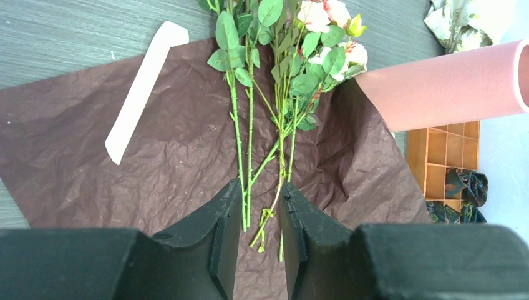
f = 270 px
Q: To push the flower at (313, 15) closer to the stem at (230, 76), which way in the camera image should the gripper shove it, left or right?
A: left
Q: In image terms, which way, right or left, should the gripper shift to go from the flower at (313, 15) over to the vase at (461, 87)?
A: right
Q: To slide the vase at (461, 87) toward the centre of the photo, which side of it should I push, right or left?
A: right
